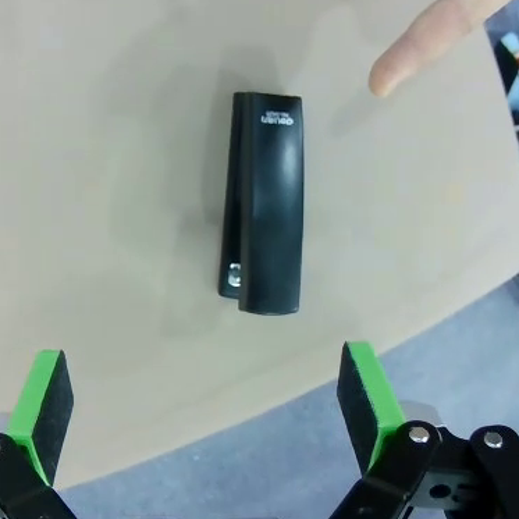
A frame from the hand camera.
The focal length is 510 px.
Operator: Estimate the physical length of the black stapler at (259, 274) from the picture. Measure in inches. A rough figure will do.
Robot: roughly 4 inches
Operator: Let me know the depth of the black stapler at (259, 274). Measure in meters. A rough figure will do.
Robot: roughly 0.24 meters
